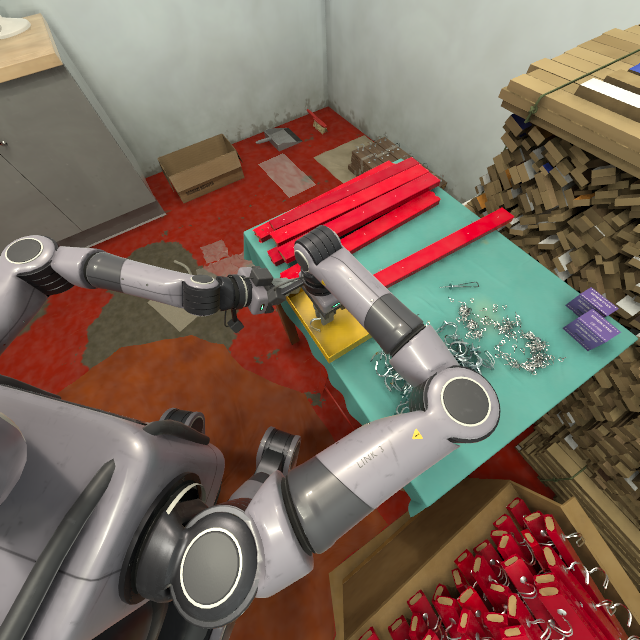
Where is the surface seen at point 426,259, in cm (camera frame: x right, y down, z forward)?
(25.9, -14.7, 68.9)

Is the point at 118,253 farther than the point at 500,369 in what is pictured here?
Yes

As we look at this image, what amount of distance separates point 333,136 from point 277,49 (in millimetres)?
648

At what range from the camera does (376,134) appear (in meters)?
2.12

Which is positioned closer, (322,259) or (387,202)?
(322,259)

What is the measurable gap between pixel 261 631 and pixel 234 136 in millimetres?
2842

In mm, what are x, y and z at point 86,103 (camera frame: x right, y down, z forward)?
(-1064, -987, 1291)

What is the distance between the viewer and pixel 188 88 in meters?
1.88

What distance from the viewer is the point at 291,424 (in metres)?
1.23

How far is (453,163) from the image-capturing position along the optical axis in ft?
5.49

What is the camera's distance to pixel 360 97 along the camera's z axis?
6.790ft

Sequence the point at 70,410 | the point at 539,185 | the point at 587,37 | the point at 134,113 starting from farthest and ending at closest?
1. the point at 134,113
2. the point at 587,37
3. the point at 539,185
4. the point at 70,410

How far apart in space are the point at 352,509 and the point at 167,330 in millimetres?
1477

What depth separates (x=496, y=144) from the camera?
55.57 inches

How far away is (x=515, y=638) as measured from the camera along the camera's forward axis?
0.51m

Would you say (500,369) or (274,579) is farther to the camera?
(500,369)

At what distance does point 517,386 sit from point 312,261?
1.545ft

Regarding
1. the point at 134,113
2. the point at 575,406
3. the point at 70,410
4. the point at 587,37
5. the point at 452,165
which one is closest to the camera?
the point at 70,410

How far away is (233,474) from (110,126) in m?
1.95

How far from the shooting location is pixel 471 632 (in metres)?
0.56

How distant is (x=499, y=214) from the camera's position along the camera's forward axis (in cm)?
74.4

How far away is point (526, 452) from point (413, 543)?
21.82 inches

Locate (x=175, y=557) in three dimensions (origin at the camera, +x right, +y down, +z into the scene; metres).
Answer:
(-0.134, 0.221, 0.263)
